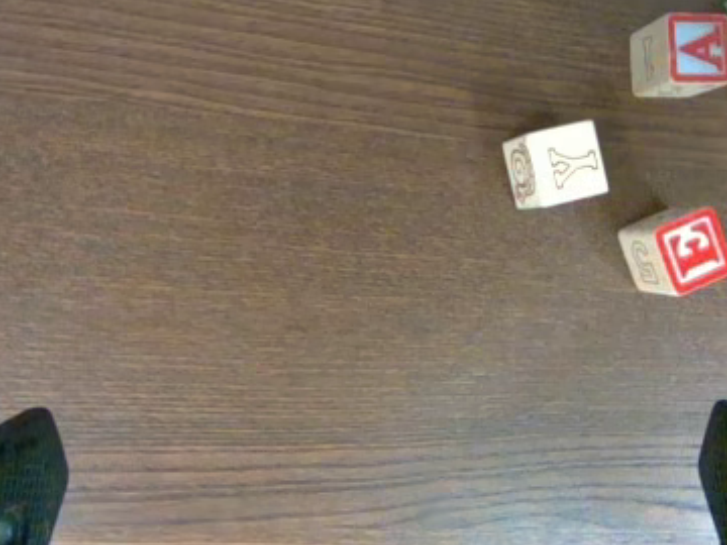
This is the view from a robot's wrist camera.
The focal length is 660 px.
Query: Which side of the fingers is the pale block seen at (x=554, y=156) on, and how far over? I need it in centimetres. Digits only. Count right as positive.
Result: 6.7
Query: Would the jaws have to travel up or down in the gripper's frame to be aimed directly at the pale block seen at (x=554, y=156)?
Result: down
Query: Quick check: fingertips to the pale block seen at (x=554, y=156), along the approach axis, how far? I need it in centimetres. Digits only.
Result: 17.5
